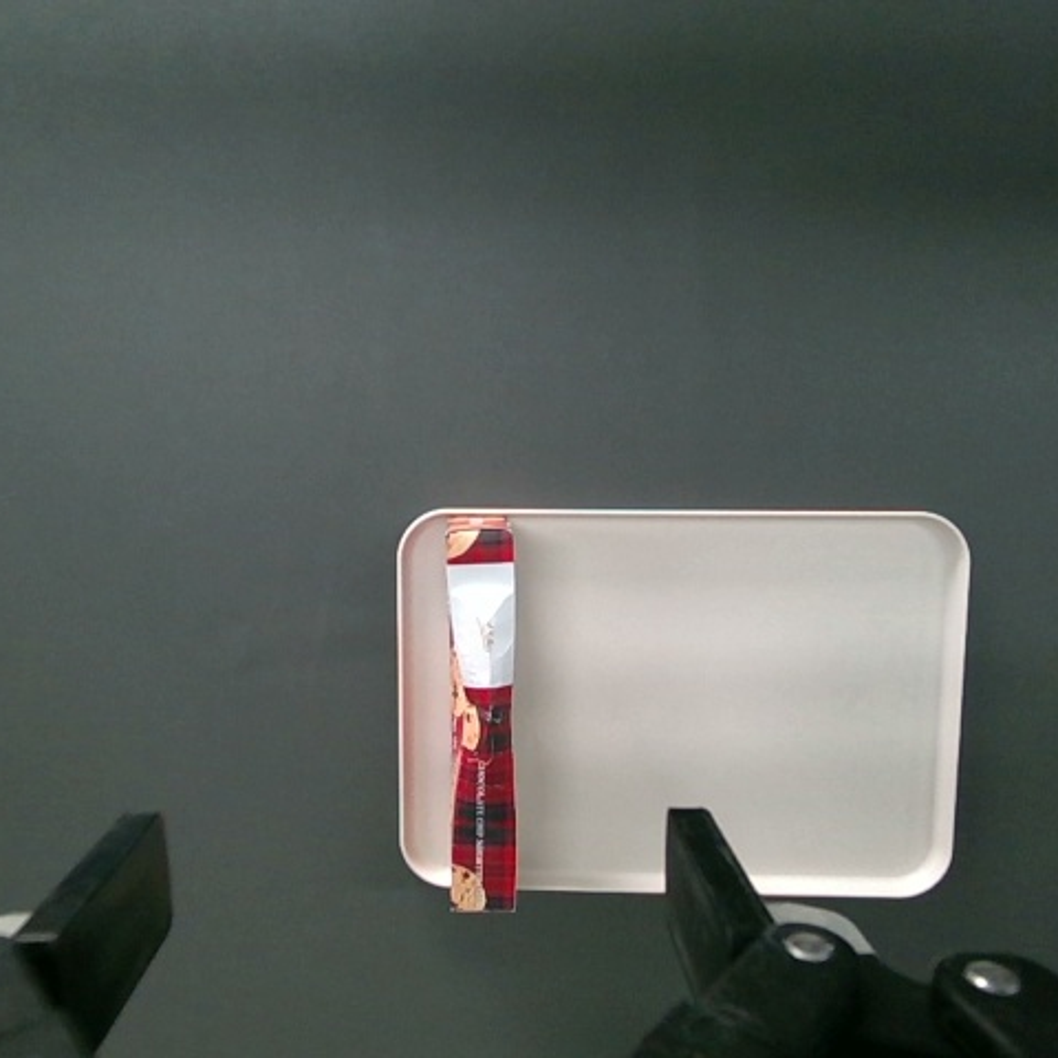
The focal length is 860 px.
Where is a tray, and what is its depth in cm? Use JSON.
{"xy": [754, 666], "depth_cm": 55.6}
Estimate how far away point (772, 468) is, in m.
0.55
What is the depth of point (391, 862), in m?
0.58
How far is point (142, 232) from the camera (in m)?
0.56
